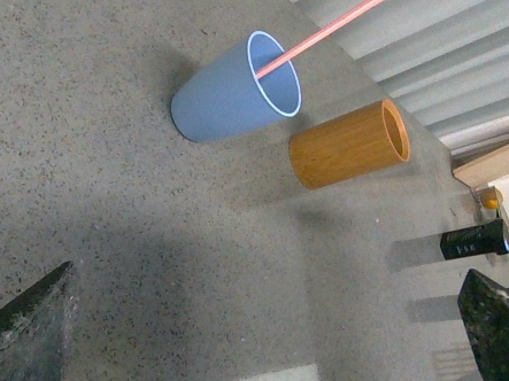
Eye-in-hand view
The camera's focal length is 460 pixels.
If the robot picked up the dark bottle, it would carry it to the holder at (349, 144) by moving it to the left in the frame.
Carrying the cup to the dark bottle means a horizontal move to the right in the frame.
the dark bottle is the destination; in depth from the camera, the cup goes farther
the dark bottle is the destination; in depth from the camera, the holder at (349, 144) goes farther
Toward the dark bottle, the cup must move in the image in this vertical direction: down.
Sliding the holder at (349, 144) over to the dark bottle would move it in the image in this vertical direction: down.
